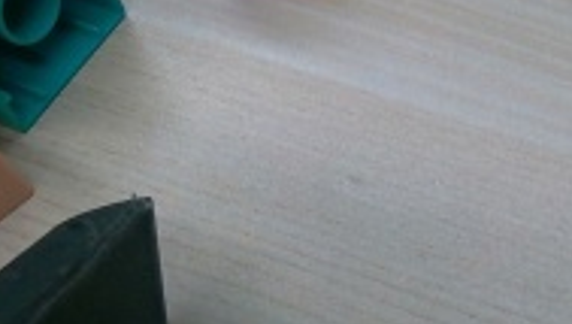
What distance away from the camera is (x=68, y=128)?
12.6 centimetres

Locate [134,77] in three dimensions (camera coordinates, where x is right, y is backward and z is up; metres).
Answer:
(-0.028, -0.131, 0.016)

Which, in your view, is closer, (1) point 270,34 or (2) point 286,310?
(2) point 286,310

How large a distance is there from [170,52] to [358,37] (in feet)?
0.119

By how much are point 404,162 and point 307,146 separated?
0.017m

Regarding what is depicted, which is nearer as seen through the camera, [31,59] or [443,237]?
[443,237]

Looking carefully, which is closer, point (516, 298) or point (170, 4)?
point (516, 298)

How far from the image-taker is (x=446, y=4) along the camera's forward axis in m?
0.131

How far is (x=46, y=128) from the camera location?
0.127 m

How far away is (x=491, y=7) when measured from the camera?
13.0cm

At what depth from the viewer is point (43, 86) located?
12.8 cm

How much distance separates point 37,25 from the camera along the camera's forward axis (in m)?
0.122

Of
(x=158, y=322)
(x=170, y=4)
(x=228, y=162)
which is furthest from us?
(x=170, y=4)

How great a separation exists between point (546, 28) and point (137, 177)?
0.082 m

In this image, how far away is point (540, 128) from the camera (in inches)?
4.49

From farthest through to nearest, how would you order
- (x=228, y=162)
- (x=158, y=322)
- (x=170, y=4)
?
(x=170, y=4)
(x=228, y=162)
(x=158, y=322)

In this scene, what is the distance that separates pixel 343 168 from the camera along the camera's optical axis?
115mm

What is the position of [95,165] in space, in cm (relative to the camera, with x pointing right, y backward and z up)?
(-3.2, -12.2, -0.1)

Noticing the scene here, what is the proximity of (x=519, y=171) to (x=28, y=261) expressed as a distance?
0.254ft

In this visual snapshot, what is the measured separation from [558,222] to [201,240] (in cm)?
6.0

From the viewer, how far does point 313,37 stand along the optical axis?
0.429 ft

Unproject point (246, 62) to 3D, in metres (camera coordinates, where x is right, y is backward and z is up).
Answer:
(-0.007, -0.129, 0.019)

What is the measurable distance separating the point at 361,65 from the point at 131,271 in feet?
0.214
